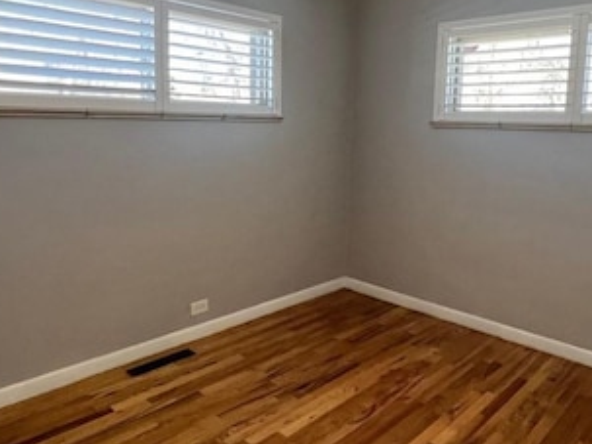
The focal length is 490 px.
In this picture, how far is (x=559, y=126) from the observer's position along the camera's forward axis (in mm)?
2850

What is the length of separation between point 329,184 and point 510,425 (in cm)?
214

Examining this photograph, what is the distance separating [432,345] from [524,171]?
127cm

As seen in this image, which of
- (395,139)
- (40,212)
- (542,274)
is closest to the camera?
(40,212)

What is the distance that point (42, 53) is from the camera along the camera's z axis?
2.34m

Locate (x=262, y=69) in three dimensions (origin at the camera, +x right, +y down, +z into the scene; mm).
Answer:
(-224, -1078, 3310)

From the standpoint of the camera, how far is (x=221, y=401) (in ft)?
8.41

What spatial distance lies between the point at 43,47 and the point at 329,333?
2.38m

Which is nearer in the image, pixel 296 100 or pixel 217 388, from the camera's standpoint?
pixel 217 388

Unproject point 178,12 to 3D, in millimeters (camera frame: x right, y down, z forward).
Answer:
(-686, -1249, 2800)

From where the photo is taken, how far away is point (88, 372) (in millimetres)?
2790

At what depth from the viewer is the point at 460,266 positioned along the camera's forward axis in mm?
3479

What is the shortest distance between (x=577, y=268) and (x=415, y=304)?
1215 millimetres

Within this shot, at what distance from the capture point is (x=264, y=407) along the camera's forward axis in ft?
8.25

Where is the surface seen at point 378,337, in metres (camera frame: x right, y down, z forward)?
(0.56, 0.75, 3.31)

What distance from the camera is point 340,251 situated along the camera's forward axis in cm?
417

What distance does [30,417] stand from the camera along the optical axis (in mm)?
2443

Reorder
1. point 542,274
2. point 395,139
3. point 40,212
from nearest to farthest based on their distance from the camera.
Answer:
1. point 40,212
2. point 542,274
3. point 395,139

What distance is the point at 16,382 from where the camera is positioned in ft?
8.36

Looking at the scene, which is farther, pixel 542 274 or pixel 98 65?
pixel 542 274

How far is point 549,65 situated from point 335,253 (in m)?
2.14

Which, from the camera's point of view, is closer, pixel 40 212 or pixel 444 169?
pixel 40 212

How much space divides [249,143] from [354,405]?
1.76 metres
